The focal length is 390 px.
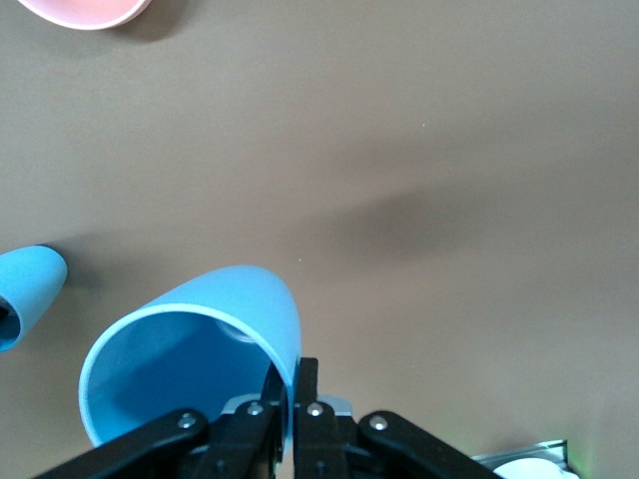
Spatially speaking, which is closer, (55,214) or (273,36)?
(273,36)

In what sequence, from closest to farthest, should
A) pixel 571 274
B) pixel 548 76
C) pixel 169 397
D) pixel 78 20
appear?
pixel 169 397
pixel 78 20
pixel 548 76
pixel 571 274

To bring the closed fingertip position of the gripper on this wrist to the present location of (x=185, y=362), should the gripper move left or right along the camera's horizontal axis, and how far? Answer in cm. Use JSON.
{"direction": "left", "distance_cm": 6.0}

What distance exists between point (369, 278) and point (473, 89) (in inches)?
9.40

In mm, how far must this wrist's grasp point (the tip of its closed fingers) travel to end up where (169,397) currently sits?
63

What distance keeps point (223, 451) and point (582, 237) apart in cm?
51.4

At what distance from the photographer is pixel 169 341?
0.638 ft

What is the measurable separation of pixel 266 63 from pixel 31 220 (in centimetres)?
30.6

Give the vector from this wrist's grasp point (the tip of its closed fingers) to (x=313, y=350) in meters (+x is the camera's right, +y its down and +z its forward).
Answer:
(-0.001, 0.084, 0.341)

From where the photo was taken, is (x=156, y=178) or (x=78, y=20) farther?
(x=156, y=178)

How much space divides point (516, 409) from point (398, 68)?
0.506 m

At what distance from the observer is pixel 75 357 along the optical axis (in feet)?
1.592

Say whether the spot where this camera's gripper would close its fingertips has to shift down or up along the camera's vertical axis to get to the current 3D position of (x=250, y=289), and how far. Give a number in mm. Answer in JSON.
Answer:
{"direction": "up", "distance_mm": 39}

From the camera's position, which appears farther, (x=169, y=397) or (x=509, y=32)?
(x=509, y=32)

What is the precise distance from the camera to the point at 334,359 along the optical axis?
0.512 metres

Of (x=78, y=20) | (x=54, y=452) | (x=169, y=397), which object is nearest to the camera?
(x=169, y=397)

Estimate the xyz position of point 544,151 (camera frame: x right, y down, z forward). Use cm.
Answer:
(24.9, -10.1, 42.8)

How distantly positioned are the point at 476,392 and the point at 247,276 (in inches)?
19.22

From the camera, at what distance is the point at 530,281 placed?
0.489 metres

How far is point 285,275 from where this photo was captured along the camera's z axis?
46.3 centimetres

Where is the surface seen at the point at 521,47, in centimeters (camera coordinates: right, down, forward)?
(20.3, -19.7, 38.9)

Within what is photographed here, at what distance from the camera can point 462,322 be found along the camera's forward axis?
19.84 inches

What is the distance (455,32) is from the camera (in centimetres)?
38.0

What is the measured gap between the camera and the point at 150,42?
0.366 metres

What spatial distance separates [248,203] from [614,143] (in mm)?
416

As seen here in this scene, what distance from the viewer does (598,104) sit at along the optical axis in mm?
414

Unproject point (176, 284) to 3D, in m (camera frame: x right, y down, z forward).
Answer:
(-0.173, 0.052, 0.458)
